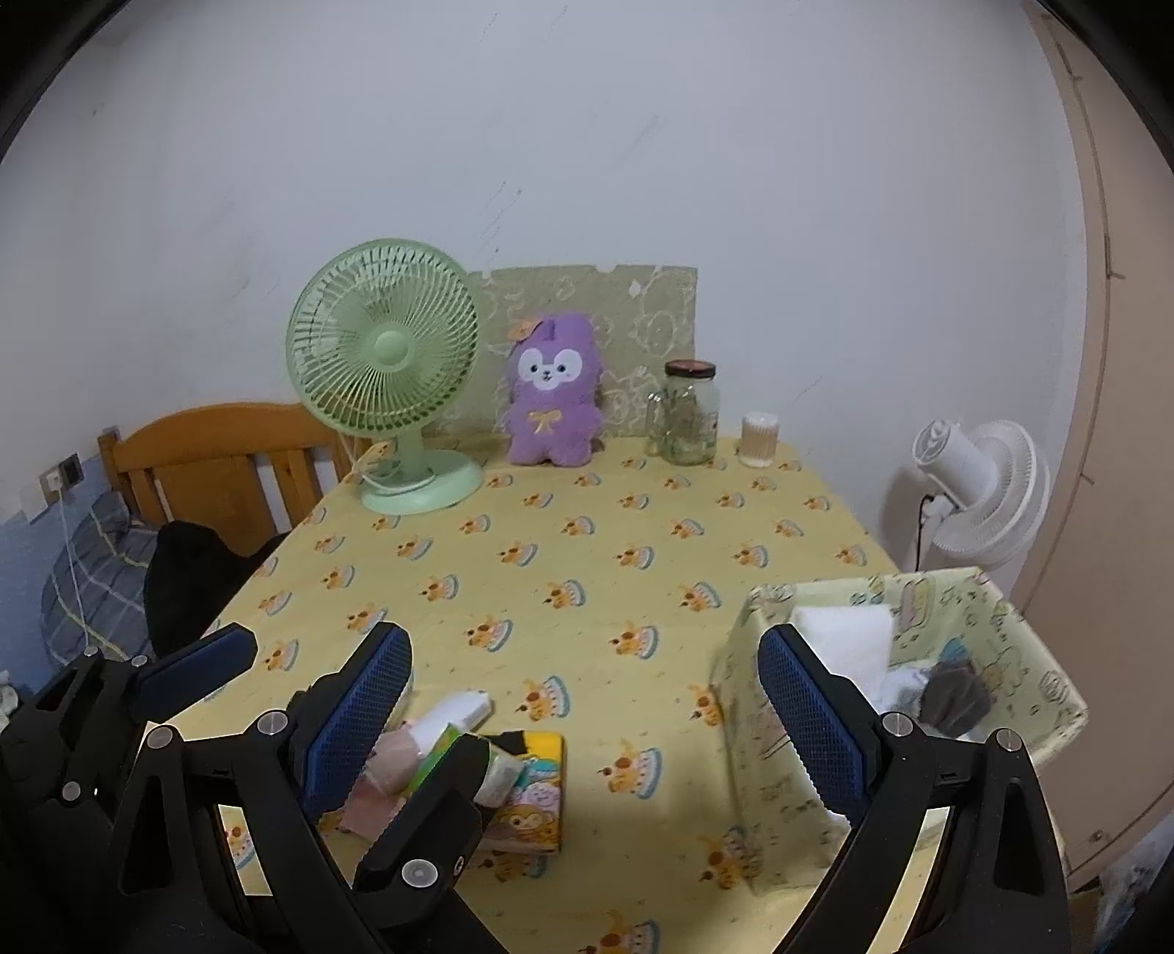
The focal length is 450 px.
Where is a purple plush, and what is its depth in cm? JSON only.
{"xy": [556, 365], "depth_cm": 60.0}
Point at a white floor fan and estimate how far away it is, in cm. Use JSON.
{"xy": [963, 461], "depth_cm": 52.8}
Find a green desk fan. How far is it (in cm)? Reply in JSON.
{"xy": [381, 339], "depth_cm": 38.6}
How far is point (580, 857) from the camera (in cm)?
18.7
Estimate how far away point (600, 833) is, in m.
0.200
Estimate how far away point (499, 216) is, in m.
0.568
